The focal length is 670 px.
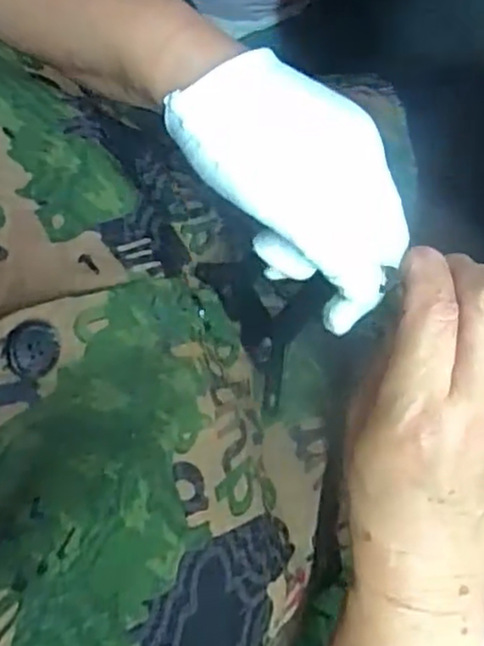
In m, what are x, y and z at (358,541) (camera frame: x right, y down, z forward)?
(0.051, 0.085, 0.301)

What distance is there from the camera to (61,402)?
9.15 inches

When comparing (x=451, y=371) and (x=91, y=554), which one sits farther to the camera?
(x=451, y=371)

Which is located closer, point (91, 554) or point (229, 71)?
point (91, 554)

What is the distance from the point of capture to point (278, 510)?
1.047ft

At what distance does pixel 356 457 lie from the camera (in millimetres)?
286

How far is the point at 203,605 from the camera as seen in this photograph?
9.75 inches

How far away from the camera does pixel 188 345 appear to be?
0.894ft

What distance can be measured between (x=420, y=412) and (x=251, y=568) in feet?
0.27

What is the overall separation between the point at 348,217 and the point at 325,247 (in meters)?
0.01

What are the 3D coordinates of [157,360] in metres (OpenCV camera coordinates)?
(-0.028, 0.010, 0.260)

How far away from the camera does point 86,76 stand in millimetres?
318

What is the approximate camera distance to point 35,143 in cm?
25.1

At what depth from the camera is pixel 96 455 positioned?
223 millimetres

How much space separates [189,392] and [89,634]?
0.07 meters

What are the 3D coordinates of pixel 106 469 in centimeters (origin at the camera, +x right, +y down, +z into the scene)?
(-3.7, 3.9, 22.2)

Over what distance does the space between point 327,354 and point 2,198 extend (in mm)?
176

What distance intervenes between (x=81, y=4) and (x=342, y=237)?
156 millimetres

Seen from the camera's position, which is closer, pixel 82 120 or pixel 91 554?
pixel 91 554

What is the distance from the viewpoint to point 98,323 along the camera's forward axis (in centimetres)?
24.8

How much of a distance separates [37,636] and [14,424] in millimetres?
53
